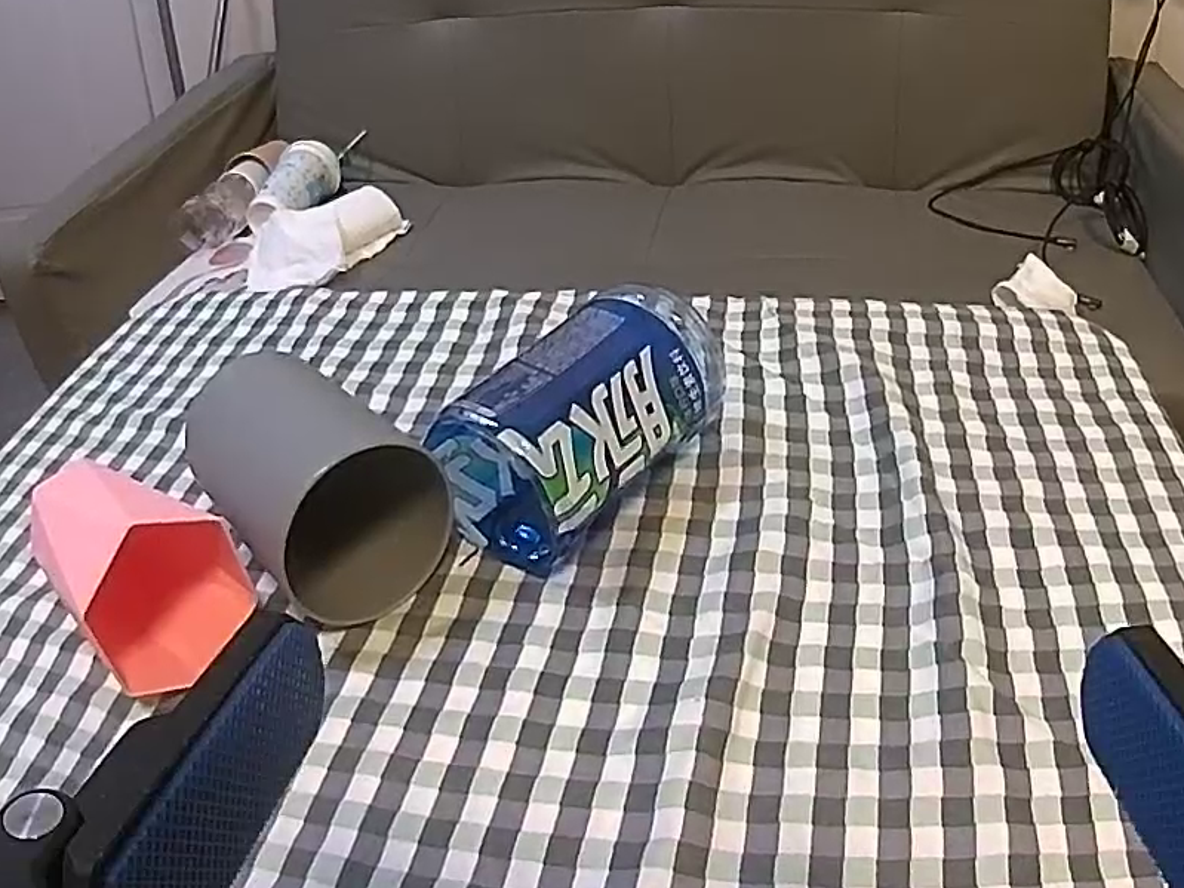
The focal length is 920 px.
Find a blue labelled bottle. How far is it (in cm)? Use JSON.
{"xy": [583, 438], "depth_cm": 31.0}
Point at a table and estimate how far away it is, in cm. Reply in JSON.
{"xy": [855, 550], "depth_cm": 33.8}
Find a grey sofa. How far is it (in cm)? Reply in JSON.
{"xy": [679, 76], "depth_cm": 115.0}
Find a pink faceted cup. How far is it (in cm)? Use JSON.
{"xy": [144, 574], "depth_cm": 25.2}
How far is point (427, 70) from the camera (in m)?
1.17
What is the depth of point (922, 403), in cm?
41.5
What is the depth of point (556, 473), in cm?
29.8
